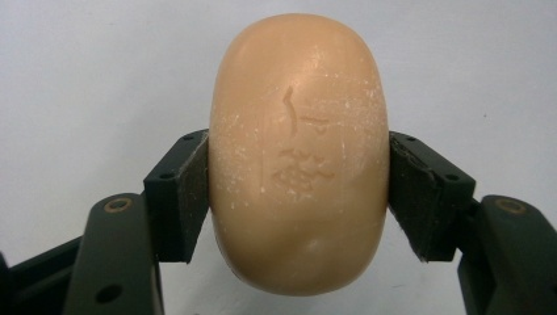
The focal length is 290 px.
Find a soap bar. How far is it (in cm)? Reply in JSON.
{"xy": [298, 130], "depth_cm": 8.1}
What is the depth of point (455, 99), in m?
0.181
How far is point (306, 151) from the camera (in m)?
0.081
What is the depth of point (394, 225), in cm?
16.8
